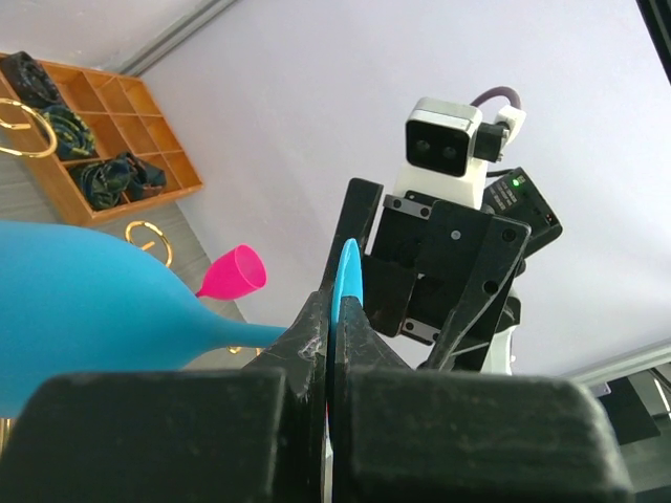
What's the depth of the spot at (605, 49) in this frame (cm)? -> approximately 70.9 centimeters
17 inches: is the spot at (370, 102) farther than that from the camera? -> yes
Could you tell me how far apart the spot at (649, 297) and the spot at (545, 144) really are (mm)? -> approximately 368 millimeters
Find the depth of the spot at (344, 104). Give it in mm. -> approximately 819 millimeters
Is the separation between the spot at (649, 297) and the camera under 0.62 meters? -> no
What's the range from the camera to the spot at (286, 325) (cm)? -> approximately 97.0 centimeters
